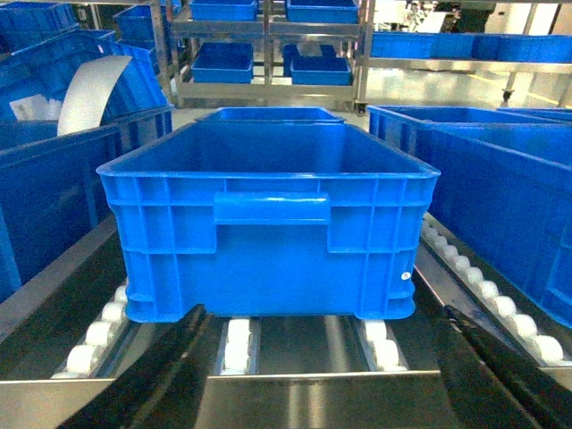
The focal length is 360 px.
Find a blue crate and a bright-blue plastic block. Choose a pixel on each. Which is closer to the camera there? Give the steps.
Blue crate: at (279, 219), depth ≈ 32.1 cm
Bright-blue plastic block: at (52, 198), depth ≈ 48.2 cm
Comparison: 32.1 < 48.2
Closer to the camera: blue crate
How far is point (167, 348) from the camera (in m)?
0.083
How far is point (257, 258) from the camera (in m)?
0.356
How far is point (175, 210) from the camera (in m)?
0.330
